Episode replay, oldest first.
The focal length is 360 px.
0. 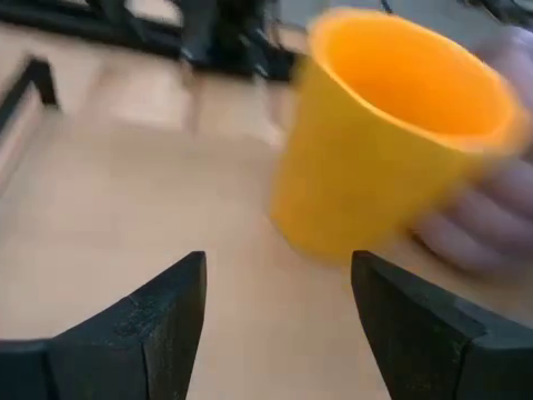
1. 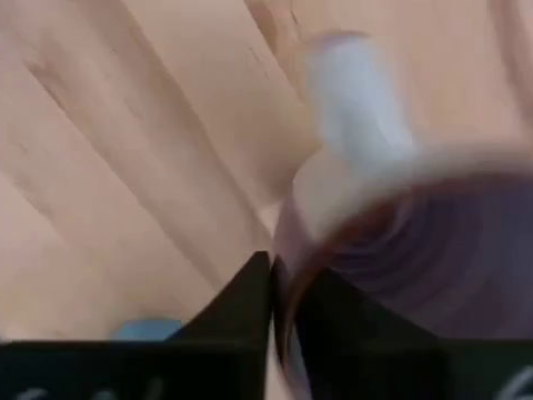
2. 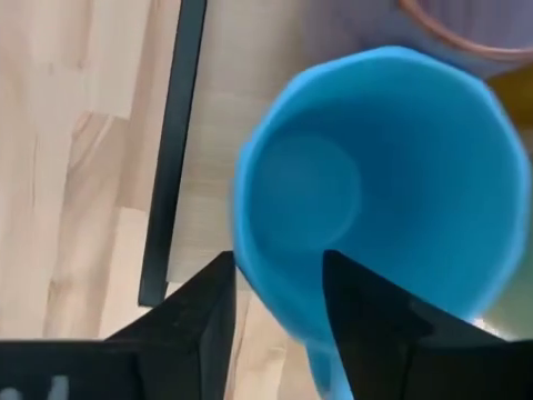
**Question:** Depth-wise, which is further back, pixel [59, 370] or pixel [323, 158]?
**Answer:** pixel [323, 158]

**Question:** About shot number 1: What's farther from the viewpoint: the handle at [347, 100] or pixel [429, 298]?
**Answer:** the handle at [347, 100]

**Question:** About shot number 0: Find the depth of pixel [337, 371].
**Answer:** ~165 millimeters

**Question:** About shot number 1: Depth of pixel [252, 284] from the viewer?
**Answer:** ~80 millimeters

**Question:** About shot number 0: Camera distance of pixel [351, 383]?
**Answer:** ~163 millimeters

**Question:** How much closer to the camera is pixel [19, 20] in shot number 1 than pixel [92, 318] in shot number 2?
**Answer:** 182 millimeters

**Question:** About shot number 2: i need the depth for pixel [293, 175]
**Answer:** ~167 millimeters

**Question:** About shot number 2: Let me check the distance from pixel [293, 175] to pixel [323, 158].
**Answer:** ~16 millimeters

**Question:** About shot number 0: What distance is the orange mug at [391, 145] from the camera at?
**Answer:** ~128 millimeters

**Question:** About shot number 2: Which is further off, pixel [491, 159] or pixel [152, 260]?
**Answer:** pixel [152, 260]

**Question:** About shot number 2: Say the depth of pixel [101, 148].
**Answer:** ~312 millimeters

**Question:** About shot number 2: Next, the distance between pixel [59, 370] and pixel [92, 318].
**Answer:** ~335 millimeters

